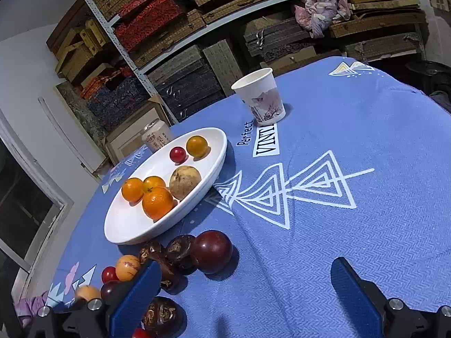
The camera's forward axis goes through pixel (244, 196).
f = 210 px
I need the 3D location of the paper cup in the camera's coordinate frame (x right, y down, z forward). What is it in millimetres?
(23, -163, 299)

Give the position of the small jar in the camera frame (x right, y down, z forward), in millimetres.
(-191, -138, 406)

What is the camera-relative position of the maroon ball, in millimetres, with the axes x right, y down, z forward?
(-29, 43, 172)

